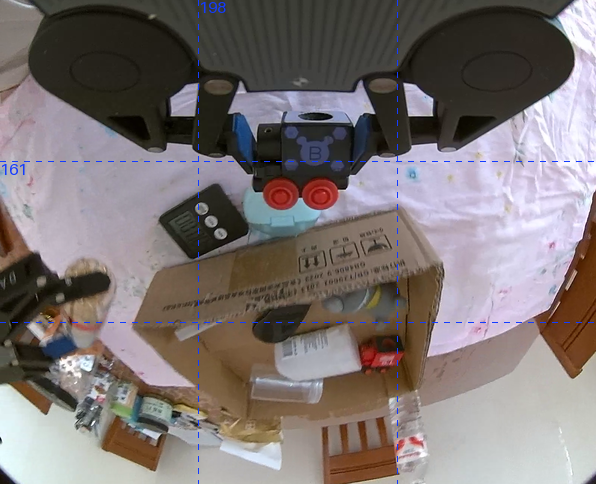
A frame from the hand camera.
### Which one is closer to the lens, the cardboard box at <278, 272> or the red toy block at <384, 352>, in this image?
the cardboard box

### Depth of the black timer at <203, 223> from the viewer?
22.6 centimetres

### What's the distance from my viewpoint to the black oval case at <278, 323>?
27.1 centimetres

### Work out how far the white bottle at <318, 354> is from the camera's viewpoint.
26.8 centimetres

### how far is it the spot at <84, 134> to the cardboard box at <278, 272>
21.0 centimetres

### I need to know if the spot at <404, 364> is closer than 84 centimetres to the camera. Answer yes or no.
yes

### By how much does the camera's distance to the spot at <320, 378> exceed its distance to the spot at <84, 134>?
14.5 centimetres

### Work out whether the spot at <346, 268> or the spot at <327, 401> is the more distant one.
the spot at <327, 401>

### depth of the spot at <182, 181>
21.0 centimetres

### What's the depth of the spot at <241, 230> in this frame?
23.0 centimetres

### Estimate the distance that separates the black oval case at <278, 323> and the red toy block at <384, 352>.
13.0 centimetres

